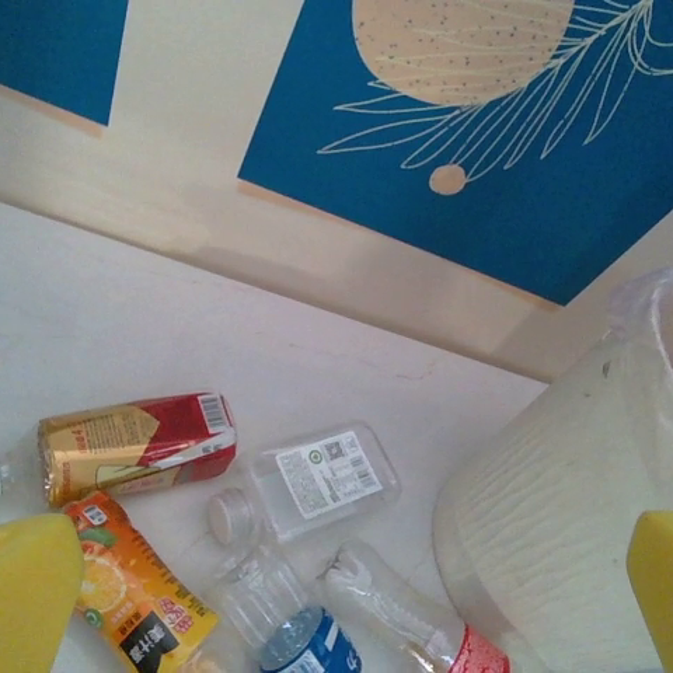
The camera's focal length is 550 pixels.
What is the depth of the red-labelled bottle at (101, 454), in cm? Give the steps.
True span ≈ 6.0 cm
Edges: (93, 410), (108, 491)
Span in the image = √((108 − 93)² + (491 − 410)²) = 82 px
Depth = focal length × true span ÷ span in the image = 550 × 6.0 ÷ 82 = 40.2 cm
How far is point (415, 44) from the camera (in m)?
0.448
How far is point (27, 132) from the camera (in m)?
0.509
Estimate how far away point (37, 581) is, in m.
0.082
